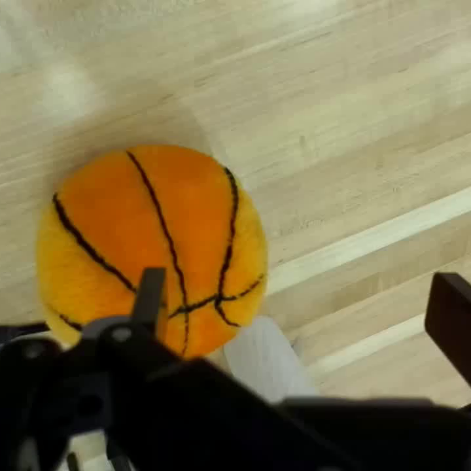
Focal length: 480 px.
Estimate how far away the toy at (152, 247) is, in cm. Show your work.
Physical size ≈ 12.5 cm
Edges: (39, 233), (266, 262)
Size in the image = √((266 − 39)² + (262 − 233)²) = 229 px
Distance = focal length × physical size ÷ size in the image = 480 × 12.5 ÷ 229 = 26.2 cm
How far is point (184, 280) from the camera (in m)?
0.245
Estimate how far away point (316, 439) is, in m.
0.074
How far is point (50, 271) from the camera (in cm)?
24.8
